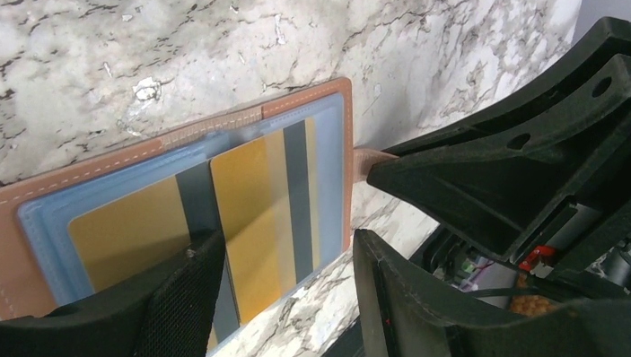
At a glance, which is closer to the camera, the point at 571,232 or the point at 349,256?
the point at 571,232

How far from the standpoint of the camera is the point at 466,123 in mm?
192

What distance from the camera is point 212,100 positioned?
142 millimetres

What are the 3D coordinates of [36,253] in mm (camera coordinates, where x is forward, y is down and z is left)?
(108, 21, 80)

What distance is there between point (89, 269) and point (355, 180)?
143 mm

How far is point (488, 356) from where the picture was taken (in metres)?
0.048

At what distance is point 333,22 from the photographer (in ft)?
0.574

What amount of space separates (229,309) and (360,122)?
0.385 ft

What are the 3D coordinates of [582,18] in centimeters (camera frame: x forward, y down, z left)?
(50.4, -20.4, -34.1)

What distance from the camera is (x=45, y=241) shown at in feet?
0.357

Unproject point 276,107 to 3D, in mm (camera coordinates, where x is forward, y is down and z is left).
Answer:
(162, -30, 16)

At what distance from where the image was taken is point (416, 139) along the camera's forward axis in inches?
8.17

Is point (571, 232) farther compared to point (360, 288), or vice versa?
point (571, 232)

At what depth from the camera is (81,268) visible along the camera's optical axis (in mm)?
118

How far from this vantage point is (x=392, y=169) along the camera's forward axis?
0.202 meters

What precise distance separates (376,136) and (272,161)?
8.6 centimetres

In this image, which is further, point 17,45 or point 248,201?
point 248,201

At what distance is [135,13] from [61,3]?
19 millimetres

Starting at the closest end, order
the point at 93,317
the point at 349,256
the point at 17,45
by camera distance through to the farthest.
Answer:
the point at 93,317
the point at 17,45
the point at 349,256

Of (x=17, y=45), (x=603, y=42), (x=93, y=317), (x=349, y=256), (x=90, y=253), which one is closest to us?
(x=93, y=317)

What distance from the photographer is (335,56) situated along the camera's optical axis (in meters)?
0.183

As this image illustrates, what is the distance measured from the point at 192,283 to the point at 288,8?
0.362 feet
